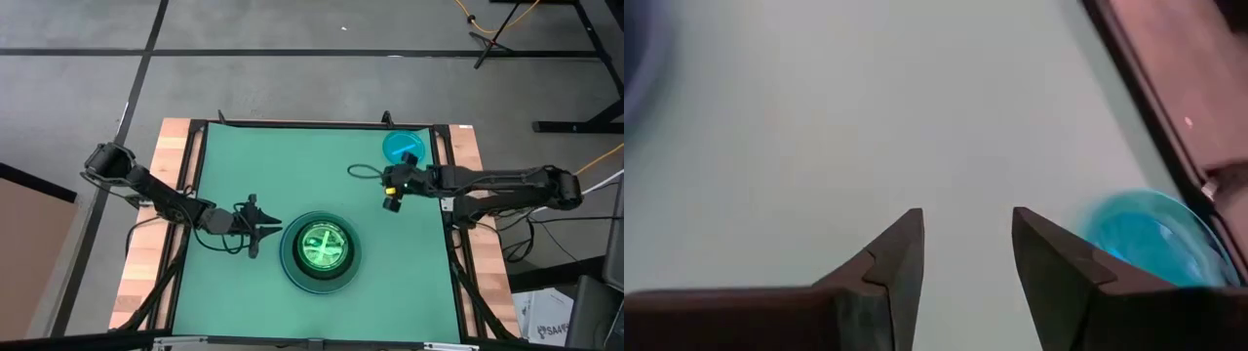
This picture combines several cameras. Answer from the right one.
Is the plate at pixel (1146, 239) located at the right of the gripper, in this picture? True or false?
True
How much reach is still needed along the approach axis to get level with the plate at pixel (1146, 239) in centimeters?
14.4
